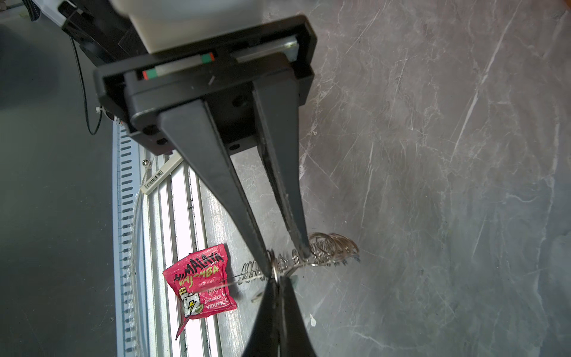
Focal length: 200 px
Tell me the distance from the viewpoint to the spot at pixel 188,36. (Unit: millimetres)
84 mm
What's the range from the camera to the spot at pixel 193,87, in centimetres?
8.1 cm
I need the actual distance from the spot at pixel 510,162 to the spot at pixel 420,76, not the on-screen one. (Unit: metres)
0.178 m
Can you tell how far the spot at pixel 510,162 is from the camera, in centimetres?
29.5 cm
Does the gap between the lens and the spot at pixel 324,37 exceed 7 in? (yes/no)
yes
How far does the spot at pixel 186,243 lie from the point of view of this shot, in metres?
0.292 m
